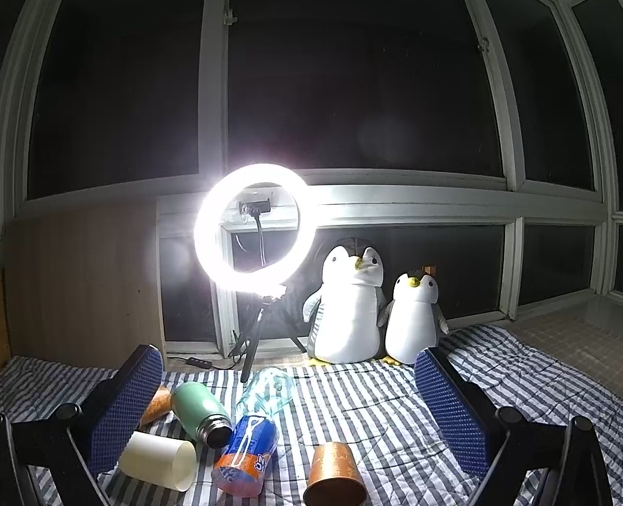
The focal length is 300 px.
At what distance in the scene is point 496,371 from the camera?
51.3cm

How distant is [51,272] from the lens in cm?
58.9

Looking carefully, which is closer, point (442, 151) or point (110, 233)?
point (110, 233)

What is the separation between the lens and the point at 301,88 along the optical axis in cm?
73.6

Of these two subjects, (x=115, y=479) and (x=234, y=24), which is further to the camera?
(x=234, y=24)

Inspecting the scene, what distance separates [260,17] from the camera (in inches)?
26.93

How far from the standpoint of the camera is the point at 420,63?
0.777m

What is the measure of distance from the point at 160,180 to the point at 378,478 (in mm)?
759

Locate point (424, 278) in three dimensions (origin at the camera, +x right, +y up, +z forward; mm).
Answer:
(259, -56, 661)

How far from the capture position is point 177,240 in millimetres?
748

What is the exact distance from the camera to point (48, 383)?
465 mm

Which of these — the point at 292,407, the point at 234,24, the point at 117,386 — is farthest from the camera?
the point at 234,24

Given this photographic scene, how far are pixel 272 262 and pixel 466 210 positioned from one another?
0.568 metres

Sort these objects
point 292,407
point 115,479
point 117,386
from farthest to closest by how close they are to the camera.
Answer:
1. point 292,407
2. point 115,479
3. point 117,386

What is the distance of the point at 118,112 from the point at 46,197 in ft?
1.069

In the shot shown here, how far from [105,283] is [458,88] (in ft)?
3.860

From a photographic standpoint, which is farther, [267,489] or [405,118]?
[405,118]

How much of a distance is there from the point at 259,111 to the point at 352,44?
359 millimetres

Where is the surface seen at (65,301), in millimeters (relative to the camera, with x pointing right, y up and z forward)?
(-634, -123, 590)

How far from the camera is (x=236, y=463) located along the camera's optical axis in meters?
0.297

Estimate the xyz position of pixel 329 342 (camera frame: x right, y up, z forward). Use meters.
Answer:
(0.044, -0.211, 0.696)

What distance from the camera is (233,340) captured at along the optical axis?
762 millimetres

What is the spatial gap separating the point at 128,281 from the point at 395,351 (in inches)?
25.57
